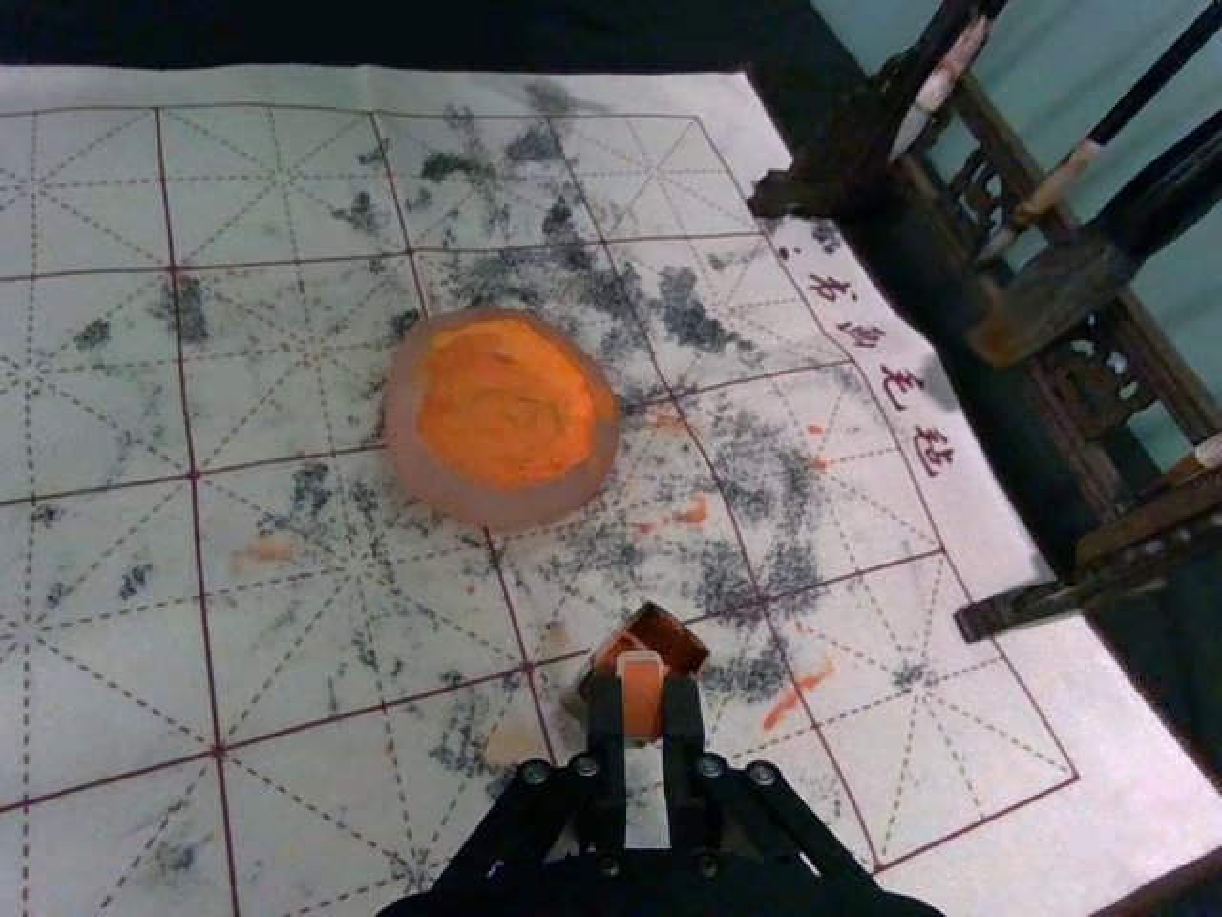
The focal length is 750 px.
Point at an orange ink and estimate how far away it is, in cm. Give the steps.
Location: (506, 409)
Endpoints: (422, 403), (594, 403)
Size in the image = 594 - 422 = 172 px
Real size ≈ 6.9 cm
Distance = focal length · real size / size in the image = 750 · 6.9 / 172 = 30.1 cm
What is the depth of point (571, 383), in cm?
31.3
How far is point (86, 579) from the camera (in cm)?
24.3
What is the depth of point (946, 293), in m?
0.427
